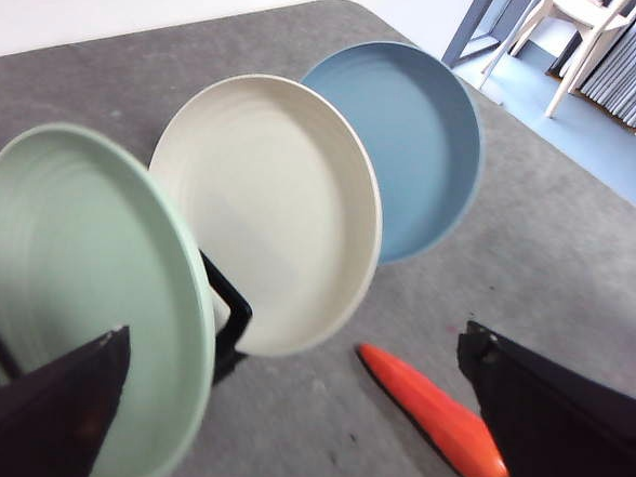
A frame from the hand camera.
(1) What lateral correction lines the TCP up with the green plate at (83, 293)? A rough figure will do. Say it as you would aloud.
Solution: Left: thirteen centimetres
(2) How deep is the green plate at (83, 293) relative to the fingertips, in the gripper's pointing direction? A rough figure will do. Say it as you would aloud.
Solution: Sixteen centimetres
